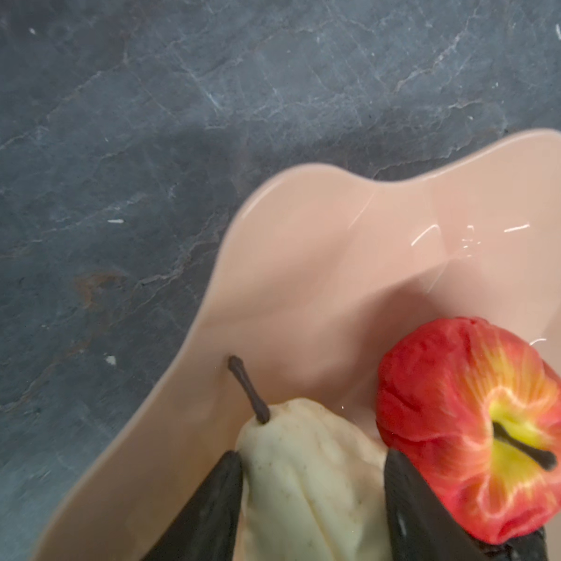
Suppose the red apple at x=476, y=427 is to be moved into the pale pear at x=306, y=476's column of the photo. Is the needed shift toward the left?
yes
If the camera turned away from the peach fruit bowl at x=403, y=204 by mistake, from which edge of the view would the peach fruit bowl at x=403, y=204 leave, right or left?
right
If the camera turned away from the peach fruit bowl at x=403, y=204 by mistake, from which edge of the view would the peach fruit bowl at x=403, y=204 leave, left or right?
right
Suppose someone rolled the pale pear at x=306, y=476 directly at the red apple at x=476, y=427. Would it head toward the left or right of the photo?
right
